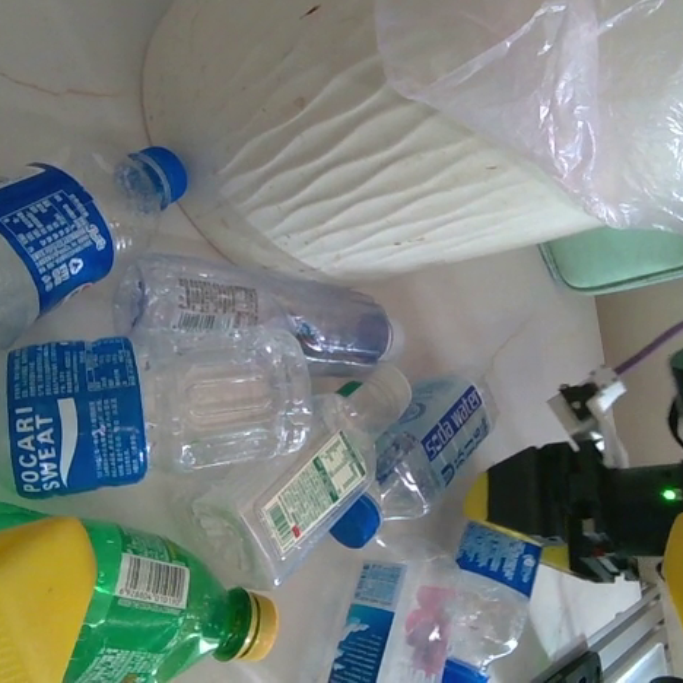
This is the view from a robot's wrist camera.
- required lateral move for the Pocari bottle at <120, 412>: left
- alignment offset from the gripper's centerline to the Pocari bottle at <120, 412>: 10 cm left, then 5 cm down
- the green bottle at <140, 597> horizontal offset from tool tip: 9 cm left
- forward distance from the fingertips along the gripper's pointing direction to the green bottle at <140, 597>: 8 cm
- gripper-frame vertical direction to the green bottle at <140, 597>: down
